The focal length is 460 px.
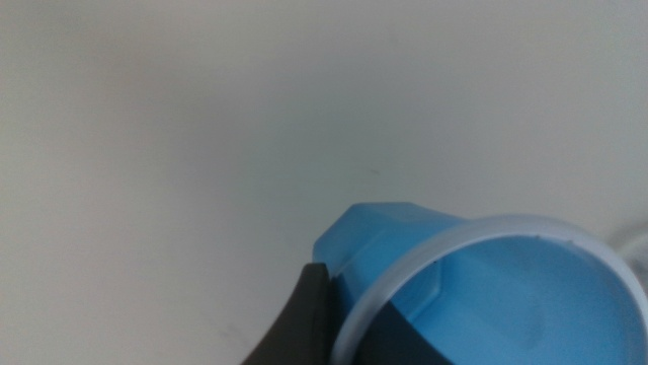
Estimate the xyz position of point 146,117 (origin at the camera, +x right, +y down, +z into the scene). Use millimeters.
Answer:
(-84, -31, 213)

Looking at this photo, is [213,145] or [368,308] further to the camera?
[213,145]

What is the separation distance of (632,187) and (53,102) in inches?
11.76

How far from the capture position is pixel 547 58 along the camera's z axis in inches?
9.61

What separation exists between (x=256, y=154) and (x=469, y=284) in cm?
11.4

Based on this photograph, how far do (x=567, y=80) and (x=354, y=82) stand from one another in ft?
0.383

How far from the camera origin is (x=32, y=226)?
0.685 ft

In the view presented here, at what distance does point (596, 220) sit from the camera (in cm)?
25.3

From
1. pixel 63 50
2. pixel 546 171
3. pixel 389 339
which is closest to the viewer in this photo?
pixel 389 339

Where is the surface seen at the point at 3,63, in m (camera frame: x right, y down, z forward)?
(-0.144, -0.054, 0.202)

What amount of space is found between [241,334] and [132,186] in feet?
0.290

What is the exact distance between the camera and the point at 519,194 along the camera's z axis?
0.806ft

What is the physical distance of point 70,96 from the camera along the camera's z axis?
207mm

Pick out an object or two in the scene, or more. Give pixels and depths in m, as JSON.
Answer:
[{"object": "cup", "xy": [486, 284], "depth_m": 0.167}]

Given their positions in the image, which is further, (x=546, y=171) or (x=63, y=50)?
(x=546, y=171)

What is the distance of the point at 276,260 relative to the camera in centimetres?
22.7

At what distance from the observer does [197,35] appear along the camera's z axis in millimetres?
214

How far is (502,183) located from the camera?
244mm
